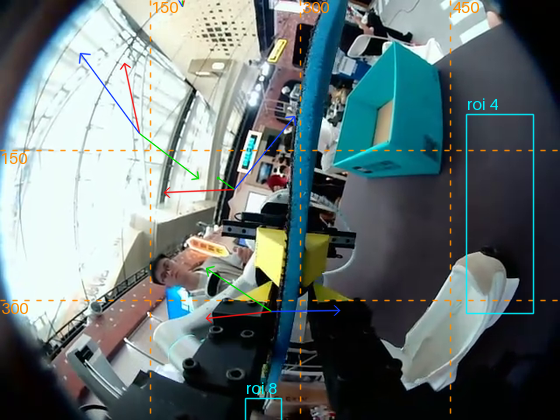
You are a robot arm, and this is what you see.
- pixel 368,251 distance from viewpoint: 0.5 m.
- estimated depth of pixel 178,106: 4.6 m.
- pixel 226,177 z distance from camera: 7.2 m.
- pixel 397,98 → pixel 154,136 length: 6.4 m.
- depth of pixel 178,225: 5.4 m.
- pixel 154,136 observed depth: 4.2 m.
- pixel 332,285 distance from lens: 0.7 m.
